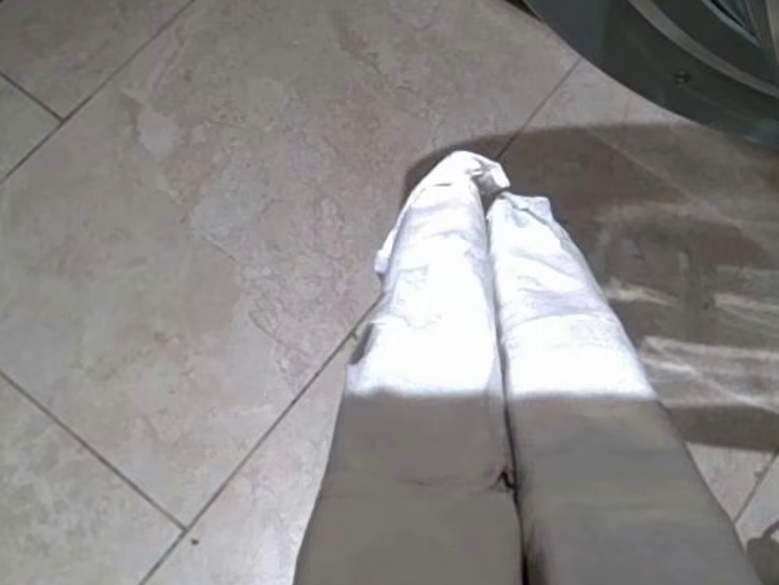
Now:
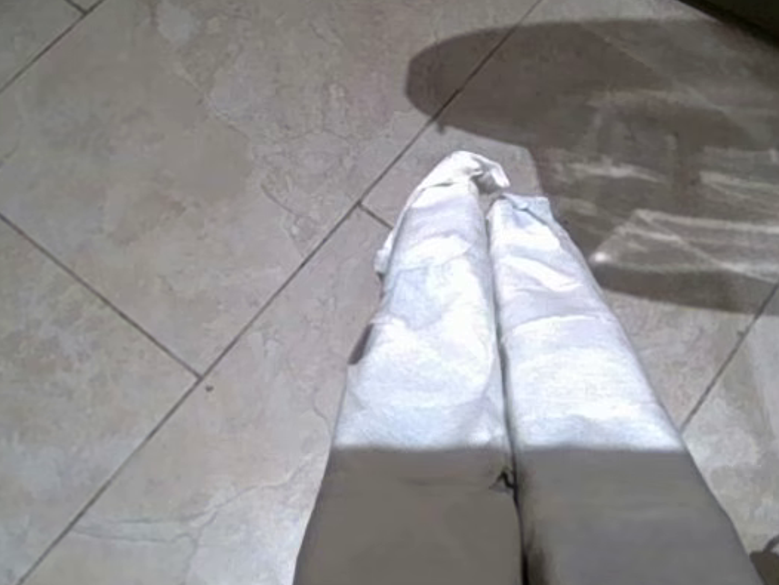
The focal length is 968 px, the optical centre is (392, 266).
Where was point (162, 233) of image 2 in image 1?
[144, 367]
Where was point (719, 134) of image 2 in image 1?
[733, 251]
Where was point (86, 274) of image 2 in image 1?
[63, 414]
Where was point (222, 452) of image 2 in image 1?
out of view
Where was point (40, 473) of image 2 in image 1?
out of view
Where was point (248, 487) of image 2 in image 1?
out of view
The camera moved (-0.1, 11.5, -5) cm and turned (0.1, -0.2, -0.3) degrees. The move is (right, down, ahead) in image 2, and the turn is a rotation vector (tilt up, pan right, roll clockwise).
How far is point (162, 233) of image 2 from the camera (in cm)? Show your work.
In image 1: (144, 367)
Lens distortion: small
With the camera's turn undone = (144, 367) rotated by (-0.1, 0.2, 0.3) degrees = (147, 367)
Shift in y = 367 − 233 = 134 px
Pixels from centre = 367 − 266 = 101 px
Depth = (focal length × move down − pixels from centre × move ahead) / shift = (968 × 11.5 − 101 × (-5)) / 134 = (11132 − (-505)) / 134 = 11637 / 134 = 86.8 cm
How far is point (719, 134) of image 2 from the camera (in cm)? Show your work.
In image 1: (733, 251)
Lens distortion: small
With the camera's turn undone = (733, 251) rotated by (-0.1, 0.2, 0.3) degrees = (737, 254)
Shift in y = 254 − 134 = 120 px
Pixels from centre = 254 − 266 = -12 px
Depth = (focal length × move down − pixels from centre × move ahead) / shift = (968 × 11.5 − (-12) × (-5)) / 120 = (11132 − 60) / 120 = 11072 / 120 = 92.3 cm
